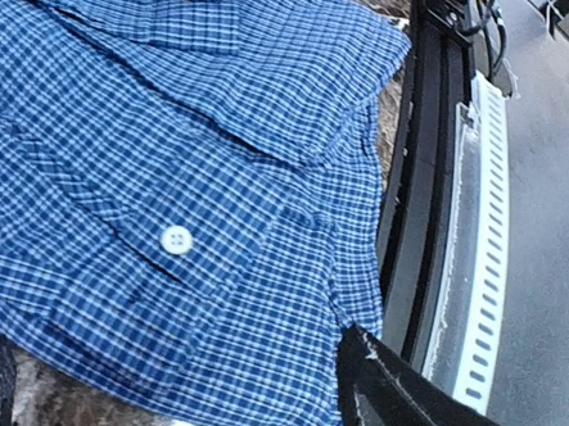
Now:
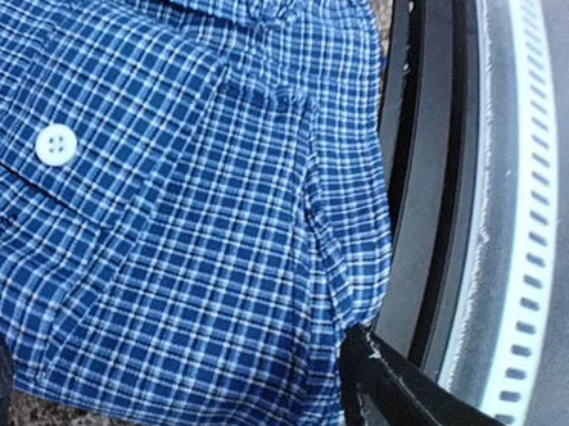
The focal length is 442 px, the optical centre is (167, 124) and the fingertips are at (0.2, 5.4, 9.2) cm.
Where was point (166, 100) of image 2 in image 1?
[252, 218]
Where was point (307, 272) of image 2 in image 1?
[331, 334]
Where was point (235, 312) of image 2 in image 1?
[288, 355]
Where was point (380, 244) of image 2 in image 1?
[376, 319]
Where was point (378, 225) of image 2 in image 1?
[374, 308]
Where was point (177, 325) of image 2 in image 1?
[252, 362]
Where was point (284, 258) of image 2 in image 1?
[317, 324]
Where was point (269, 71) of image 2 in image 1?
[307, 200]
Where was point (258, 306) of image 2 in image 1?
[302, 352]
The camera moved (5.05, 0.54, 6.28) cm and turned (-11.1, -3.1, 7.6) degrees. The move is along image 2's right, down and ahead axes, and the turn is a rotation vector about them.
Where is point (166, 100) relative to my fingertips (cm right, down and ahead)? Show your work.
Match in image 1: (252, 218)
Lens distortion: small
Without the rotation = (252, 218) rotated by (11.1, 3.1, -7.6) degrees = (281, 118)
Parallax in x = 281 - 166 = 115 px
Pixels from centre = 281 - 167 = 114 px
Depth = (focal length * move right - pixels from centre * move ahead) / parallax = (442 * 5.05 - 114 * 6.28) / 115 = (2232.1 - 715.92) / 115 = 1516.18 / 115 = 13.2 cm
Right of the camera = (x - centre x) * depth / focal length = (166 - 167) * 13.2 / 442 = 0.0 cm
Down from the camera = (y - centre y) * depth / focal length = (100 - 124) * 13.2 / 442 = -0.7 cm
Offset = (right, down, depth) - fingertips = (0.0, -0.7, 13.2) - (0.2, 5.4, 9.2) = (-0.2, -6.1, 4.0) cm
Between the fingers? no
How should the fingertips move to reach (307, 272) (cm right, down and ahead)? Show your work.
Match in image 1: (331, 334)
Lens distortion: too large to triangulate
Estimated depth ~ 12.3 cm
Right of the camera ~ 4.2 cm
Down from the camera ~ 4.5 cm
Offset = (right, down, depth) - fingertips = (4.2, 4.5, 12.3) - (0.2, 5.4, 9.2) = (4.0, -0.9, 3.1) cm
Between the fingers? no
